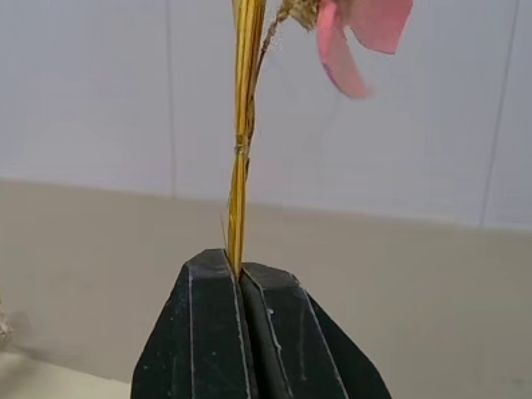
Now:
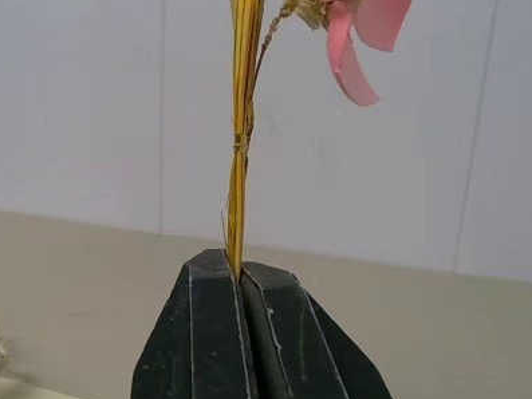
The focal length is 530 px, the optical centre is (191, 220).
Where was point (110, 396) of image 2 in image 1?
[120, 372]
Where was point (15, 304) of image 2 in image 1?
[24, 276]
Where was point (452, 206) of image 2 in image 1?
[478, 158]
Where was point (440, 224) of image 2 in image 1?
[465, 177]
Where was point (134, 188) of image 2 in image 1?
[144, 151]
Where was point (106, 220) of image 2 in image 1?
[117, 186]
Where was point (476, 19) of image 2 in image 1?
out of view
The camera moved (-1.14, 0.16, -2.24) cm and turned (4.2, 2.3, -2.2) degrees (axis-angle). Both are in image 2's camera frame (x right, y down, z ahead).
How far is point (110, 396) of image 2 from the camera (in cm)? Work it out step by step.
In image 1: (120, 372)
Lens distortion: small
Without the rotation = (120, 372) rotated by (-4.2, -2.3, 2.2) degrees = (89, 413)
Parallax in x = 89 - 110 = -21 px
Pixels from centre = 89 - 191 = -102 px
Depth = (focal length * move right - pixels from centre * move ahead) / parallax = (530 * (-1.14) - (-102) * (-2.24)) / (-21) = (-604.2 - 228.48) / (-21) = -832.68 / (-21) = 39.7 cm
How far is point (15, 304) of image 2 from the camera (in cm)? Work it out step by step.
In image 1: (24, 276)
Lens distortion: small
Without the rotation = (24, 276) rotated by (-4.2, -2.3, 2.2) degrees = (-4, 310)
Parallax in x = -4 - 15 = -19 px
Pixels from centre = -4 - 191 = -195 px
Depth = (focal length * move right - pixels from centre * move ahead) / parallax = (530 * (-1.14) - (-195) * (-2.24)) / (-19) = (-604.2 - 436.8) / (-19) = -1041 / (-19) = 54.8 cm
